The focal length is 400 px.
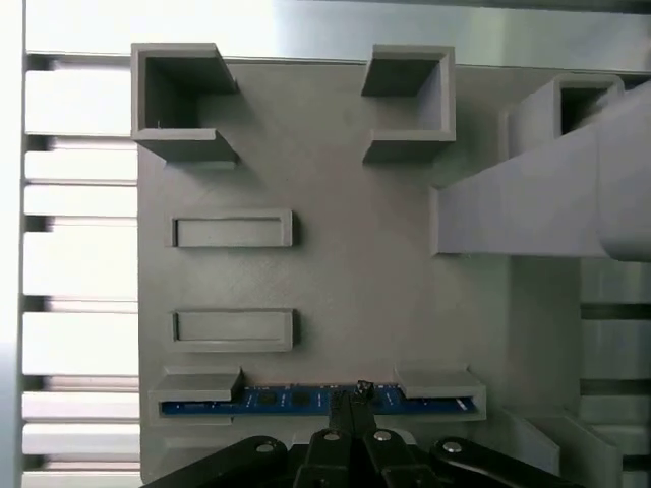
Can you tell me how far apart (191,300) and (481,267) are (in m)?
0.141

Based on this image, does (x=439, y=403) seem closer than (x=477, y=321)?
Yes

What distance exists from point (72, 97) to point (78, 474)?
0.187 m

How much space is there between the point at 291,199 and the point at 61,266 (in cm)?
11.9

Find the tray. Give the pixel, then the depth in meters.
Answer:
(336, 276), 0.194 meters

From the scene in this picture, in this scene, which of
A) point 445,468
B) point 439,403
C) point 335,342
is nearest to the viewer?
point 445,468

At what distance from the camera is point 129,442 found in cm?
19.9

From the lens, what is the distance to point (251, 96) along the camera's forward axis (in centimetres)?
19.3

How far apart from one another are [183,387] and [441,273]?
12.9cm

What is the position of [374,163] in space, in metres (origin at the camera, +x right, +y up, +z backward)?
(0.024, 0.041, -0.194)

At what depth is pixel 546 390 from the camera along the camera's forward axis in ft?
0.653

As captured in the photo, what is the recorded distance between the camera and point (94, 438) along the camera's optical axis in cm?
19.9

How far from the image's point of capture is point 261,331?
0.604ft

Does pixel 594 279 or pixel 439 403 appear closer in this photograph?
pixel 439 403

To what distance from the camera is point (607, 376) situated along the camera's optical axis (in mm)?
207

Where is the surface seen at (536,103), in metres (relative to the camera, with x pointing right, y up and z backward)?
(0.090, 0.062, -0.169)

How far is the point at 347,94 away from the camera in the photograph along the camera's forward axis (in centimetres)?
19.3

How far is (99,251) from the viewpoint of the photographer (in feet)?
0.650
